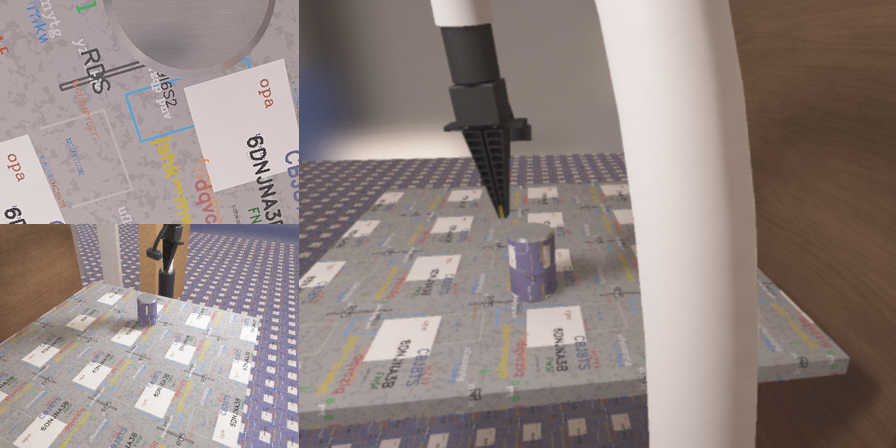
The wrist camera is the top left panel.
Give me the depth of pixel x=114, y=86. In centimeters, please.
Approximately 25.3 cm

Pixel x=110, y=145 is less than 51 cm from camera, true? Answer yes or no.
Yes

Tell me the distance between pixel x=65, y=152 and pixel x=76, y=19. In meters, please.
Approximately 0.103 m

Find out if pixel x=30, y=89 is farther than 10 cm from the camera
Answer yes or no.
Yes

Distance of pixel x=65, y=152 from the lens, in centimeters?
Approximately 26.4 cm

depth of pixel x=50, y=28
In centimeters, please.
Approximately 24.7 cm

